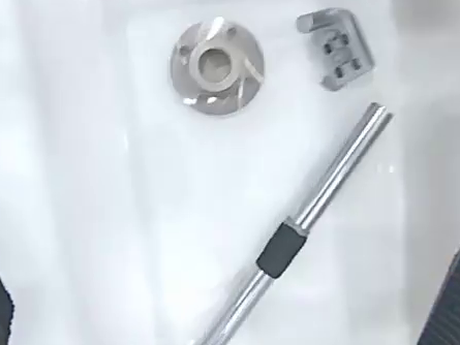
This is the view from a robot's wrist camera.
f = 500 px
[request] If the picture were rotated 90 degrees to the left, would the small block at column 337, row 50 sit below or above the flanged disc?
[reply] Above
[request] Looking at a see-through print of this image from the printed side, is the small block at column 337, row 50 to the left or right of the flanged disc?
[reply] Right
